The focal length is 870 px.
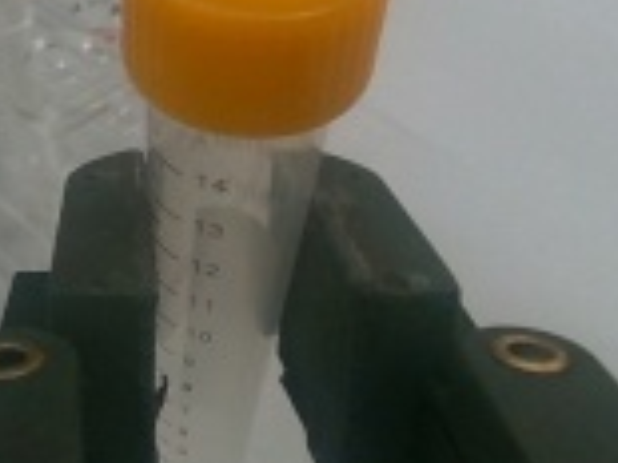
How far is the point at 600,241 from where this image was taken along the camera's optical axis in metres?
0.254

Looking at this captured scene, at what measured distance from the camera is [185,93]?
6.1 centimetres

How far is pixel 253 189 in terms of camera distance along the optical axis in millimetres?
71

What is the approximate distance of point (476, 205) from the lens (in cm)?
25.8

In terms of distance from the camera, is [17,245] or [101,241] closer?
[101,241]

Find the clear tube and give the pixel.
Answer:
[229, 337]

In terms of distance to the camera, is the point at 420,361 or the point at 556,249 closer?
the point at 420,361

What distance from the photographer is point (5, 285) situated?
21.9 centimetres

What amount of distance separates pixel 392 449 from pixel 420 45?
0.243 meters

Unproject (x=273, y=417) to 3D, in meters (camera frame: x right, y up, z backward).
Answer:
(-0.009, -0.043, -0.205)

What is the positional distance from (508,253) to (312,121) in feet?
0.624

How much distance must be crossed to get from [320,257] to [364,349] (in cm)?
1.0

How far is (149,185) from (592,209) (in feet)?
0.684

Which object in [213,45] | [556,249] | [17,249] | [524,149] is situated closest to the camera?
[213,45]

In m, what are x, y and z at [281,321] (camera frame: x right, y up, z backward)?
(-0.003, -0.009, -0.089)

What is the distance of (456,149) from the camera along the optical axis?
0.897ft

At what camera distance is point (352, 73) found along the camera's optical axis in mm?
63

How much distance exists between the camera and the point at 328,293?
77mm
